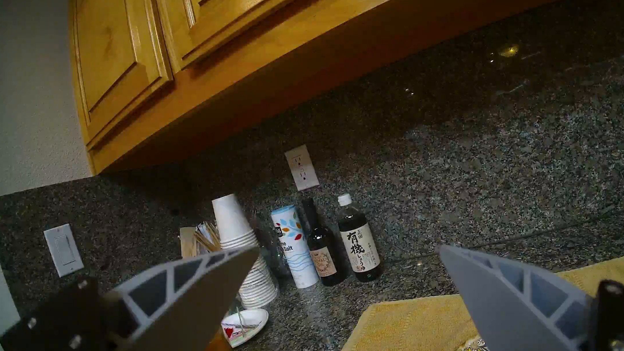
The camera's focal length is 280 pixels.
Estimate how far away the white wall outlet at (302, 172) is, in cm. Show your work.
Actual span ≈ 11.1 cm
Edge pixels: (294, 148), (308, 187)
Span in the image = sqrt((308 - 294)^2 + (187 - 148)^2) = 41 px
Distance from the camera = focal length * actual span / span in the image = 280 * 11.1 / 41 = 75.8 cm
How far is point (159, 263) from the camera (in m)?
0.747
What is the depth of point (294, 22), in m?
0.383
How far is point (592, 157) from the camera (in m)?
0.503
